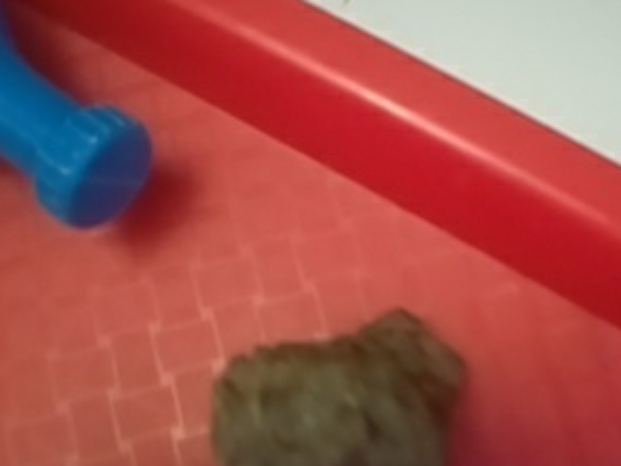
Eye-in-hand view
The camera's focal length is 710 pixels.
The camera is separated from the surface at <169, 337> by 11.3 cm.
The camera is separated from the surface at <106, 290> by 11.6 cm.
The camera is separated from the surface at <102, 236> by 11.9 cm.
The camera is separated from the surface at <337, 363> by 8.1 cm.
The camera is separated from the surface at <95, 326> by 11.5 cm.
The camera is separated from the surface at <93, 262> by 11.8 cm.
